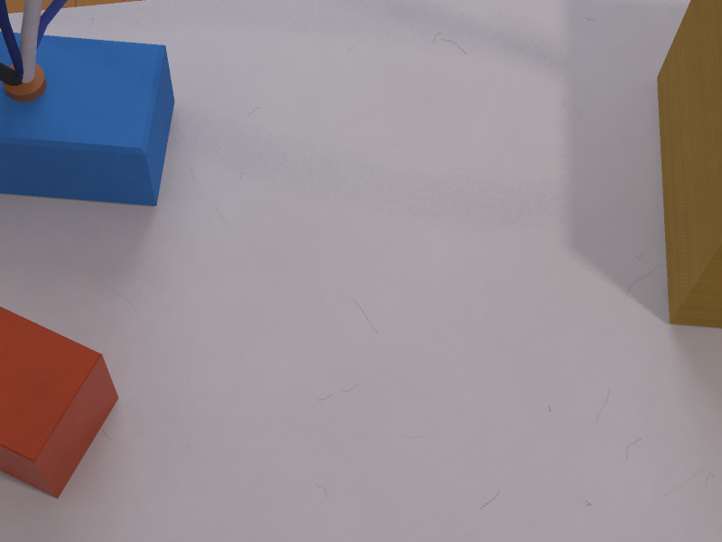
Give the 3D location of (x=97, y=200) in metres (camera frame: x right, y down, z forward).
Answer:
(-0.116, -0.031, 0.525)

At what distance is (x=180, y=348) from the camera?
0.498m

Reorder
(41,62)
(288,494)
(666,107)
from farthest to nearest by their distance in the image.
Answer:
1. (666,107)
2. (41,62)
3. (288,494)

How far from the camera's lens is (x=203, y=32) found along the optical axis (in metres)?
0.572

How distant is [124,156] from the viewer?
1.611ft

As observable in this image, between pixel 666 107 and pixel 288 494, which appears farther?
pixel 666 107

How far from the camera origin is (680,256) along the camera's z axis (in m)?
0.501

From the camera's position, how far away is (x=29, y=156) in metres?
0.496

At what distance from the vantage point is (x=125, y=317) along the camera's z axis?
50.3cm

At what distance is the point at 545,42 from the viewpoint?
578 millimetres

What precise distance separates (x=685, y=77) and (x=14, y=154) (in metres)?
0.286

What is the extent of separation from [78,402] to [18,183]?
0.121m

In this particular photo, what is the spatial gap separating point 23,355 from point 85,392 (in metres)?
0.027

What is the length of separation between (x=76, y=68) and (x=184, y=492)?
0.600ft

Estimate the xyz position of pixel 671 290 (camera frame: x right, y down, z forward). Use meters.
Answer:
(0.133, 0.008, 0.512)

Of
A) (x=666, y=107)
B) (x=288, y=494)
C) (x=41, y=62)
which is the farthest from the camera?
(x=666, y=107)

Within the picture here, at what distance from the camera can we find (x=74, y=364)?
0.443m

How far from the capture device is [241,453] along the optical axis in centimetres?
47.8

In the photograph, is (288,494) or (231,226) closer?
(288,494)

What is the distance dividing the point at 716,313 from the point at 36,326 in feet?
0.898

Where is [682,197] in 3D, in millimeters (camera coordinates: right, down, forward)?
(136, -31, 506)

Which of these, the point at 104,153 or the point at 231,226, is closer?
the point at 104,153

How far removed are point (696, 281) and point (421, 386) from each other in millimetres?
118
